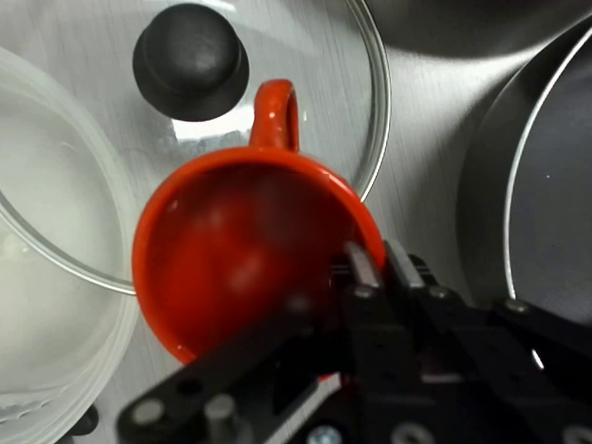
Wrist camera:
How far into the scene is the black knob at column 193, row 61, counting from the camera? Tell me briefly.
Answer: It's roughly 9.1 inches from the lens.
The spot at column 32, row 319 vs the red cup at column 227, row 246: is the first one farther from the camera?
Answer: Yes.
What's the range from the camera to the spot at column 287, row 318? Tell me briefly.
Answer: Around 4.5 inches.
In three-dimensional space, how far apart are the black knob at column 193, row 61 and the red cup at column 227, row 246? Tell me briefly.
Answer: approx 3.9 inches
